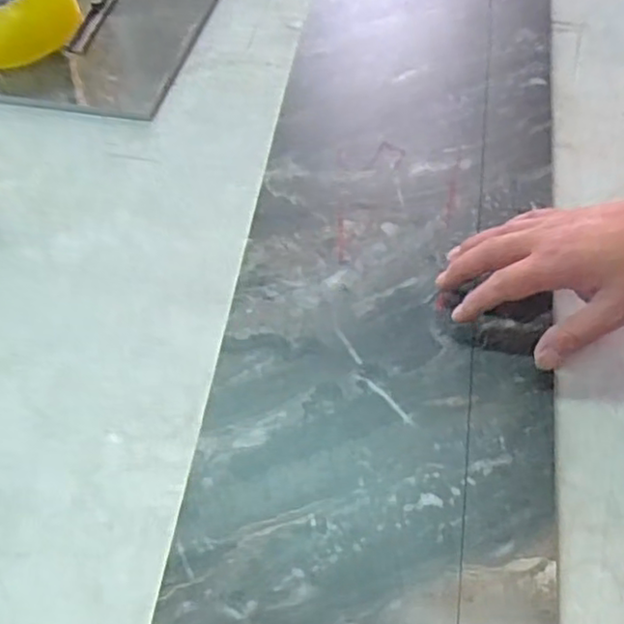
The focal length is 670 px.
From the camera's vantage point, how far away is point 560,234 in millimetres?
448

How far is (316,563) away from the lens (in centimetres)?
42.6

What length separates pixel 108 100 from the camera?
2.394ft

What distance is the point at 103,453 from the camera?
511 mm

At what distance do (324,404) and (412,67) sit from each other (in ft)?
1.255

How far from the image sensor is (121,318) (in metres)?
0.582

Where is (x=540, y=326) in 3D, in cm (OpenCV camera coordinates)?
(17.6, 1.2, 50.6)

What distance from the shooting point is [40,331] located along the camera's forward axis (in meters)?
0.586

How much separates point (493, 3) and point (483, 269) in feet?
1.256

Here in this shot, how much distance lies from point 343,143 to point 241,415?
0.943 feet

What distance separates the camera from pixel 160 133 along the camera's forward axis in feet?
2.312

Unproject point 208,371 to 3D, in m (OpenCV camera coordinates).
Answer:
(-0.079, 0.048, 0.532)

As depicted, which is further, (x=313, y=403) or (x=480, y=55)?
(x=480, y=55)

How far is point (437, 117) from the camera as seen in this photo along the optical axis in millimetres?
653

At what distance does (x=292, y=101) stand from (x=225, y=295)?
0.224 metres

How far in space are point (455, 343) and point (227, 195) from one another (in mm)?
265

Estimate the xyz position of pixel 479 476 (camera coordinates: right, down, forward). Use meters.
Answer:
(0.116, 0.113, 0.445)

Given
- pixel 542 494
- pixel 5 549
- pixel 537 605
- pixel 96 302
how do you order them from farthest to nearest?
pixel 96 302
pixel 5 549
pixel 542 494
pixel 537 605

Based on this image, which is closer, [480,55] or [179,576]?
[179,576]

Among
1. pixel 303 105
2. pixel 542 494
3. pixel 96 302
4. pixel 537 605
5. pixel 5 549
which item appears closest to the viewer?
pixel 537 605

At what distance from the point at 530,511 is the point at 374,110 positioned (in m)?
0.411

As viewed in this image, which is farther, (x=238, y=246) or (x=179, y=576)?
(x=238, y=246)

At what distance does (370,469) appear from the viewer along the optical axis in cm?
45.9
